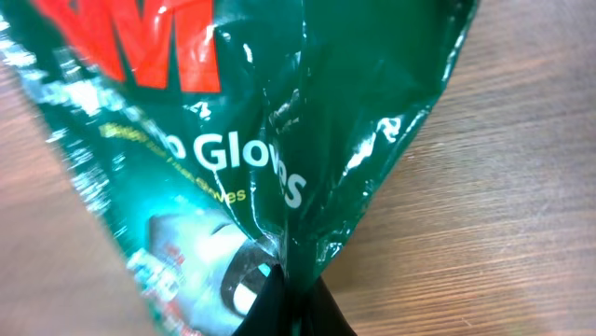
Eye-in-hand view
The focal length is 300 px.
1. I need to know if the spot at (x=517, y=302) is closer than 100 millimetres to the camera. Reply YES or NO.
NO
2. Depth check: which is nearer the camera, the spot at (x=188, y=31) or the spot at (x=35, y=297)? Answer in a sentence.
It looks like the spot at (x=188, y=31) is nearer.
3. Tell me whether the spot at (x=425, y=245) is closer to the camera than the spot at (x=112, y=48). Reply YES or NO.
NO
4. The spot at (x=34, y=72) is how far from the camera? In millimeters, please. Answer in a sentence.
The spot at (x=34, y=72) sits about 128 millimetres away.
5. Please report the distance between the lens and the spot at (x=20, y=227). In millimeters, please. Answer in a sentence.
The spot at (x=20, y=227) sits about 175 millimetres away.
